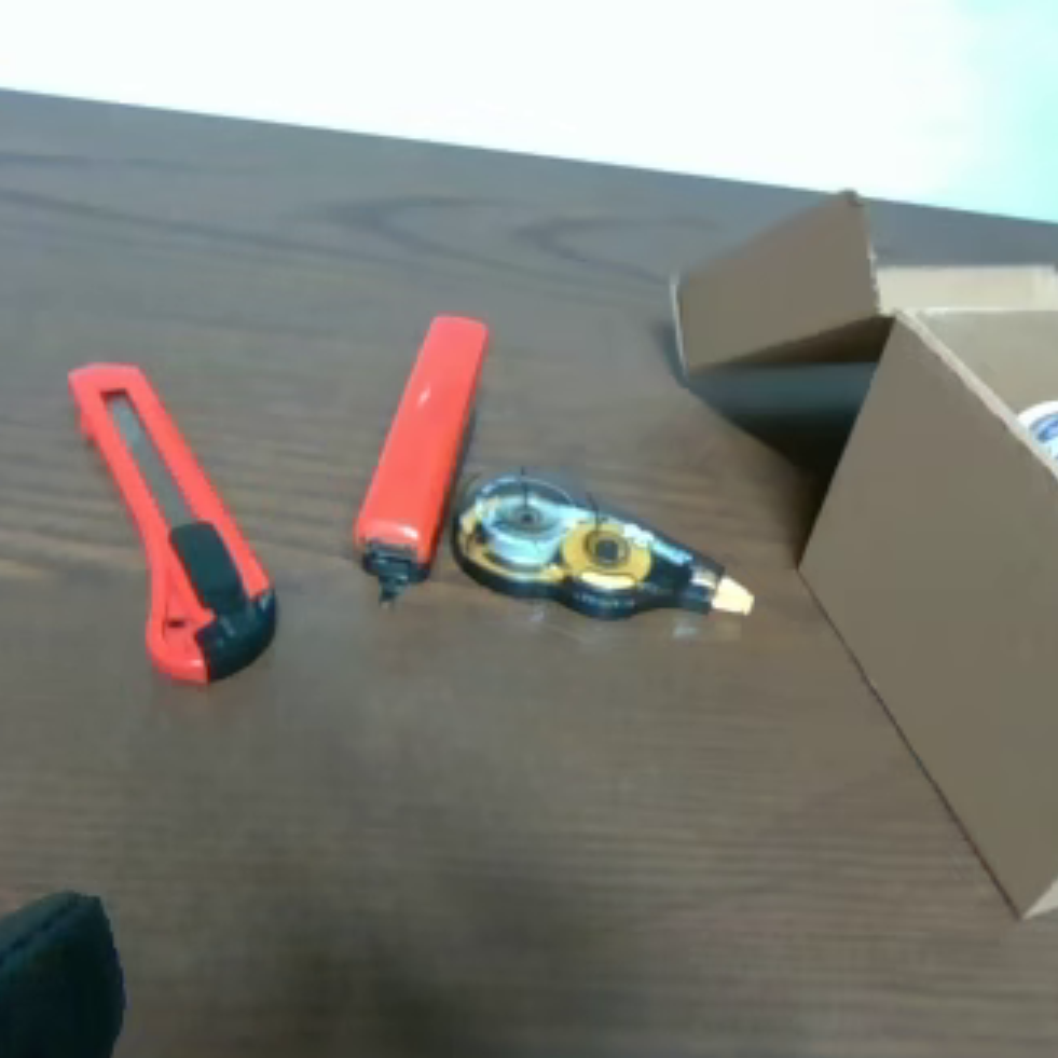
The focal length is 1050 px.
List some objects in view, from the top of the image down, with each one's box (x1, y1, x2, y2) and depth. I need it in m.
red box cutter: [353, 317, 489, 599]; 0.299 m
red box cutter: [71, 366, 275, 683]; 0.287 m

